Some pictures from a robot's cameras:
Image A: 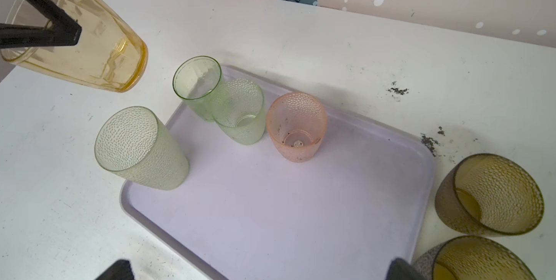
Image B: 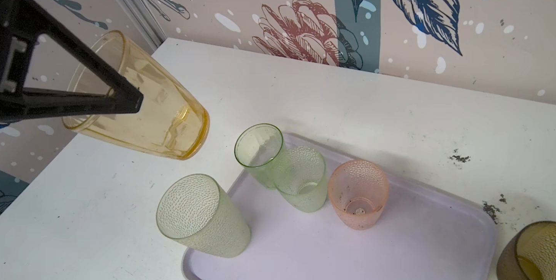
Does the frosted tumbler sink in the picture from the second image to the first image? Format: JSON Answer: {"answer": "no"}
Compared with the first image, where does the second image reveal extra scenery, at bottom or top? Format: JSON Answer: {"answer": "top"}
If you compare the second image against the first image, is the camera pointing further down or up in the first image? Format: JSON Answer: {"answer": "down"}
